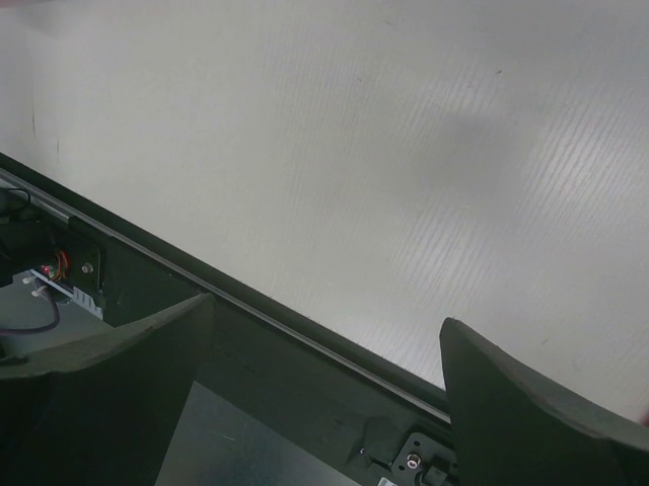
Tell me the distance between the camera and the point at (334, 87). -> 0.30m
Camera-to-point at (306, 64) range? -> 0.30m
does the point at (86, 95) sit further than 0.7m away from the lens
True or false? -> False
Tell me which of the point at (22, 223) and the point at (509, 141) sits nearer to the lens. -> The point at (509, 141)
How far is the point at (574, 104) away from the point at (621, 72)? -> 0.03m
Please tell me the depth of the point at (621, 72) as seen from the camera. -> 0.23m
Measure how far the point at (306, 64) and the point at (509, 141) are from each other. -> 0.16m
